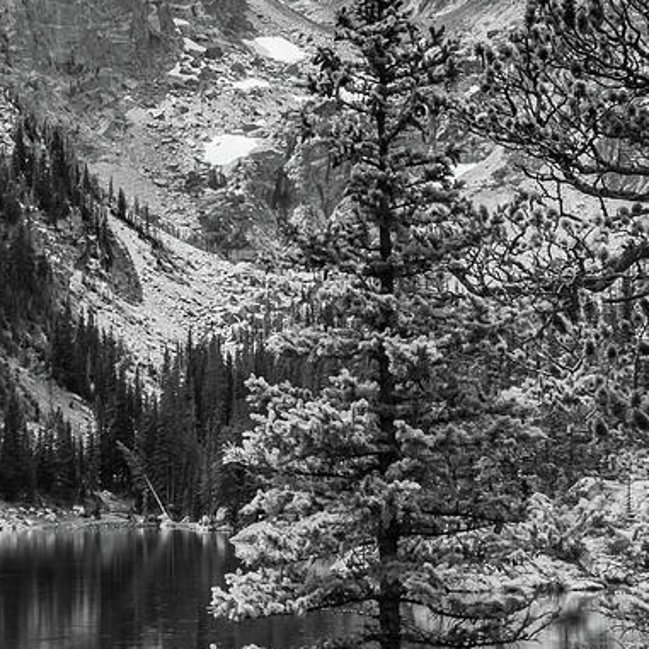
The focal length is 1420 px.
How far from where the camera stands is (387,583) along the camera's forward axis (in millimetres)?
19799

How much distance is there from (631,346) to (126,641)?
6021 centimetres

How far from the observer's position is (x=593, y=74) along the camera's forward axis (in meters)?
17.1

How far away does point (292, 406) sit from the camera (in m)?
20.5

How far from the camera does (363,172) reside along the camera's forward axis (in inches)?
808

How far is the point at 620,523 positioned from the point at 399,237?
5.44 meters

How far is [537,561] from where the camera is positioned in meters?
19.8

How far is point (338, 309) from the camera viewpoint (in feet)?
66.4

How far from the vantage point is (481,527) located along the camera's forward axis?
20.4 metres

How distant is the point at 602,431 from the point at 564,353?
1.46 metres

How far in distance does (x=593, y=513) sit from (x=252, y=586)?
514 cm

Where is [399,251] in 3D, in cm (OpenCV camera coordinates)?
(108, -106, 2052)

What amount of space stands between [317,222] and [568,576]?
6.24 metres

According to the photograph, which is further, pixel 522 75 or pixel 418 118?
pixel 418 118

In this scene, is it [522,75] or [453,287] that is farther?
[453,287]

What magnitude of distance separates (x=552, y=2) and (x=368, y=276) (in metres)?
5.10

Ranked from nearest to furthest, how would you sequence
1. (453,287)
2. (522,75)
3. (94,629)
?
(522,75) < (453,287) < (94,629)

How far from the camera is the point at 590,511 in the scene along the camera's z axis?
20723mm

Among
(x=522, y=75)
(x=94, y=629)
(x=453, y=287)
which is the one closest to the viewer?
(x=522, y=75)

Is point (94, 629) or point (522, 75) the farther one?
point (94, 629)

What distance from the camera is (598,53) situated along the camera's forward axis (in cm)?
1714

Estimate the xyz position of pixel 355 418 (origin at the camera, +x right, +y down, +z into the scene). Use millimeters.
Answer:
(426, 1298, 19693)

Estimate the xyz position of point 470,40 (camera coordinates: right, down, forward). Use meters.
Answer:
(2.08, -4.03, 20.17)
